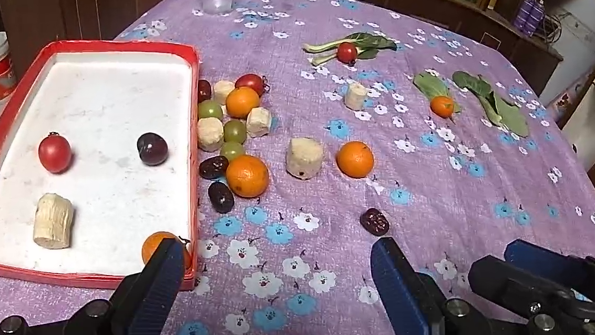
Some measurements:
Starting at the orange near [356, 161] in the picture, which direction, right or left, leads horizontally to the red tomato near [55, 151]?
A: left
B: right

A: left

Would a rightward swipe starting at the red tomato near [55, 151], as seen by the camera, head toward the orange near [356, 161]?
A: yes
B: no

A: yes

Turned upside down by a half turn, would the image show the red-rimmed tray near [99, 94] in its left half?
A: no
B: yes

A: no

